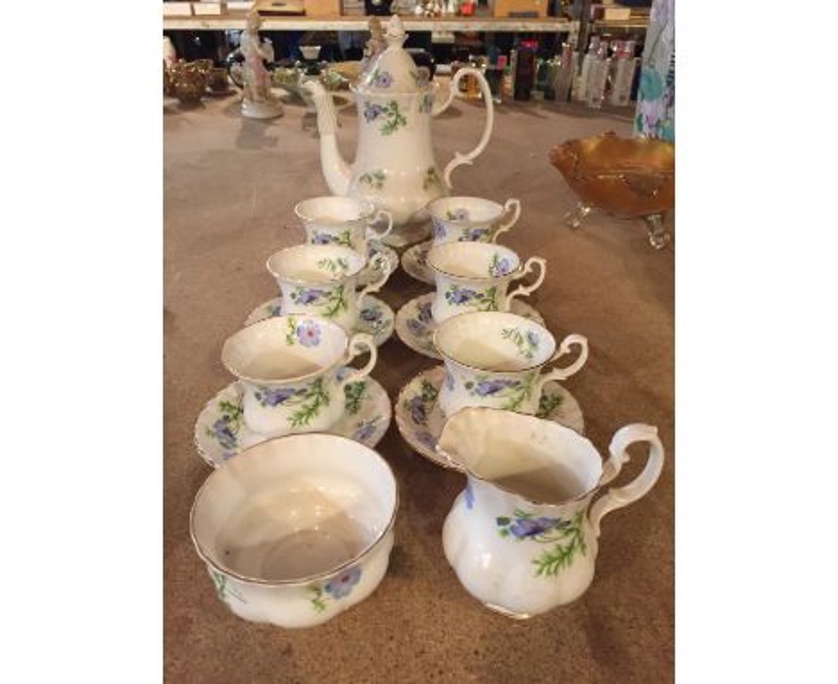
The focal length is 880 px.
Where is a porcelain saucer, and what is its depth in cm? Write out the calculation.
Position in the image: (237, 434)
Endpoints: (196, 432), (391, 409)
Apparent size = √((391 − 196)² + (432 − 409)²) = 196 px
Real size ≈ 14.3 cm
Distance = focal length × real size / apparent size = 880 × 14.3 / 196 = 64.2 cm
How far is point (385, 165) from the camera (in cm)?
88.2
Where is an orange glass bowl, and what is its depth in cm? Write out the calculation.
Position in the image: (620, 179)
Endpoints: (550, 153), (674, 199)
Apparent size = √((674 − 550)² + (199 − 153)²) = 132 px
Real size ≈ 14.9 cm
Distance = focal length × real size / apparent size = 880 × 14.9 / 132 = 99.3 cm
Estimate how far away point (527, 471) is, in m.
0.549
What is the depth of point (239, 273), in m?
0.911
